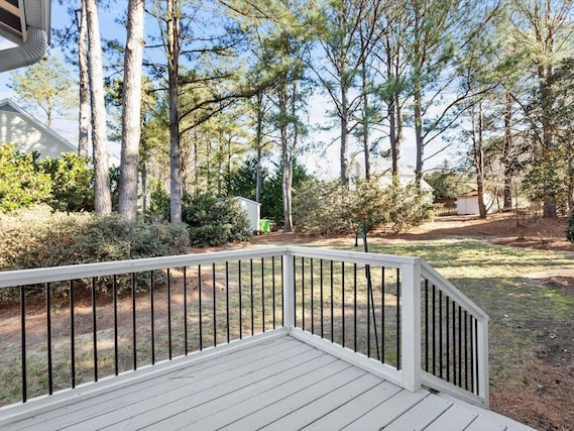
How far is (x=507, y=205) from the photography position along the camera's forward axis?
14180mm

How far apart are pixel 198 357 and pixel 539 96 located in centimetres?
1295

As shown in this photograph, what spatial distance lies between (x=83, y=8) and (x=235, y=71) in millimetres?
4046

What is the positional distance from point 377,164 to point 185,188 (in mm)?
13360

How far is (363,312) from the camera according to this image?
446 cm

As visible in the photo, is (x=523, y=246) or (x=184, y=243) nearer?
(x=184, y=243)

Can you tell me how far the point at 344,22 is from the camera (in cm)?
1205

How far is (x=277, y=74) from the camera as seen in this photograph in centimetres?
950

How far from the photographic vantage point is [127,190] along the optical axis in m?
6.31

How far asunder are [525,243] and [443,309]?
6440 mm

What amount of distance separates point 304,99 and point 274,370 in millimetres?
13878

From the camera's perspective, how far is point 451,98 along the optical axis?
12752 mm

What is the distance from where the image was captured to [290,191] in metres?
15.2

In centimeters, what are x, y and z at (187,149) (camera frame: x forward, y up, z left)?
(2114, 455, 695)

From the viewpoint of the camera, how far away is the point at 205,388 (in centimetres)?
206

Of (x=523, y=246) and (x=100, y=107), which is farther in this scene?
(x=523, y=246)

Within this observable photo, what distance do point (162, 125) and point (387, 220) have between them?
29.3ft

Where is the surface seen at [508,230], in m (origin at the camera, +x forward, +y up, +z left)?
(11.18, -0.53, -7.83)

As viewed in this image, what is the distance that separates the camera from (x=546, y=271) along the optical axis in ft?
20.5

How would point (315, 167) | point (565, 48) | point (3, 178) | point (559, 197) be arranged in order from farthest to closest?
point (315, 167)
point (565, 48)
point (559, 197)
point (3, 178)

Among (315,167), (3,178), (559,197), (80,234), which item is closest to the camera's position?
(80,234)

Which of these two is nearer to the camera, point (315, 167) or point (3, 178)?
point (3, 178)

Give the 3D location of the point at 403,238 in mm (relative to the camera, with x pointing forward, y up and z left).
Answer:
(11035, -819, -4083)
